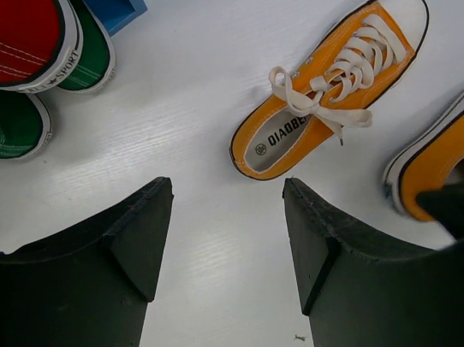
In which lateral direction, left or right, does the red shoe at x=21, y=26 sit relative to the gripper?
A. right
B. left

B.

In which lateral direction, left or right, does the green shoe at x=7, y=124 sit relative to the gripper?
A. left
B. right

A.

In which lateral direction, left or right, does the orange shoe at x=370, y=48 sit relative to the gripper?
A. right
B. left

A.

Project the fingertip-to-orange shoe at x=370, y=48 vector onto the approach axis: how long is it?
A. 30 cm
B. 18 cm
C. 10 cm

B.

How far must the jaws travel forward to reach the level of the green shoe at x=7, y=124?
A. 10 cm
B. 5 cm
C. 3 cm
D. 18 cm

A.

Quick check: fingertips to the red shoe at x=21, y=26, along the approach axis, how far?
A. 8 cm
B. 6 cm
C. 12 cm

B.

